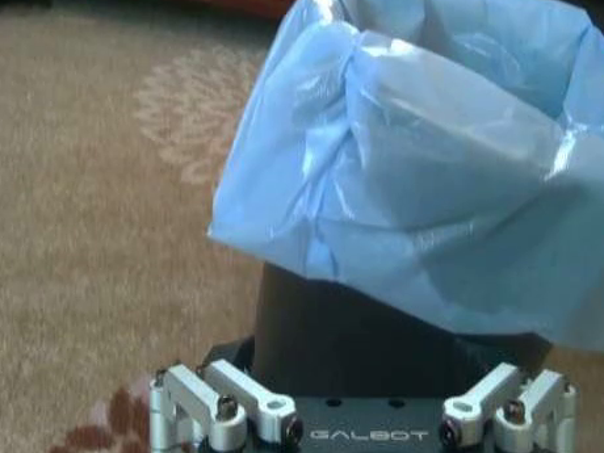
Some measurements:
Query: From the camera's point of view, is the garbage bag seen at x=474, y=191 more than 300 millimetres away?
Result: No
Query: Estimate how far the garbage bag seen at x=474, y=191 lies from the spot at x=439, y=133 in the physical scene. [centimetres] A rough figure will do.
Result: Approximately 3 centimetres
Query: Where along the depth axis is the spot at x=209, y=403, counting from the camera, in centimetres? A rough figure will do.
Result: Approximately 14 centimetres
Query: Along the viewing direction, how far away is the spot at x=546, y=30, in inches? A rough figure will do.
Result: Approximately 11 inches
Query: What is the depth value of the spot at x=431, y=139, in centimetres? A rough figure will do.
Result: Approximately 19 centimetres
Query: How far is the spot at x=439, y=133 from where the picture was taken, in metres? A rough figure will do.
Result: Approximately 0.19 metres
